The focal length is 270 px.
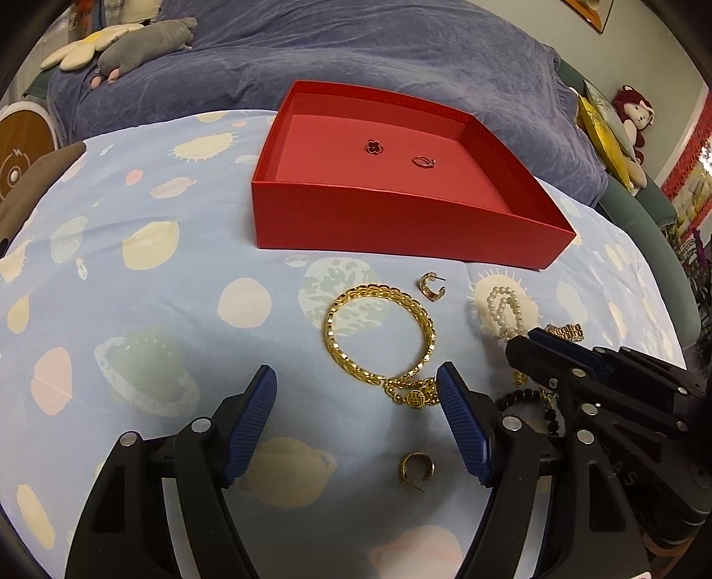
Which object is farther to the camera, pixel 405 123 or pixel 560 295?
pixel 405 123

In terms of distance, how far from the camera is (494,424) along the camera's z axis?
0.072 meters

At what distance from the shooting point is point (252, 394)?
0.090 meters

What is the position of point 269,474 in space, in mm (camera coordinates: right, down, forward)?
(-37, 75, 97)

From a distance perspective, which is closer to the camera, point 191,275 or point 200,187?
point 191,275

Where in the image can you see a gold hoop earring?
(416, 468)

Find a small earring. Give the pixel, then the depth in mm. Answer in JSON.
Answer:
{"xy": [433, 285], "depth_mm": 172}

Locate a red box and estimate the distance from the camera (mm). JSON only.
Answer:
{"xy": [401, 218], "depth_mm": 150}

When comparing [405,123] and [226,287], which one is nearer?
[226,287]

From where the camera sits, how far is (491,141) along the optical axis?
0.265m

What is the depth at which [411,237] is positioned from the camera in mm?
164

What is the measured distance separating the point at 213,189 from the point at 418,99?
10.66 inches

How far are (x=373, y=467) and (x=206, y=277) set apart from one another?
133mm

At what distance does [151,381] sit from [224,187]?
0.150 metres

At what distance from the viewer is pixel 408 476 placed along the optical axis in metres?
0.107

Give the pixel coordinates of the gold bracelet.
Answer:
(332, 321)

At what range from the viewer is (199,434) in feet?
0.214

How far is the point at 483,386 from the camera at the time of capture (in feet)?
0.462

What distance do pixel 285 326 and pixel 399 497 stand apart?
101 millimetres

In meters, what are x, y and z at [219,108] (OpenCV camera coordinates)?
(-0.375, -0.516, 0.545)

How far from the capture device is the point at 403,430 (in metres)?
0.120
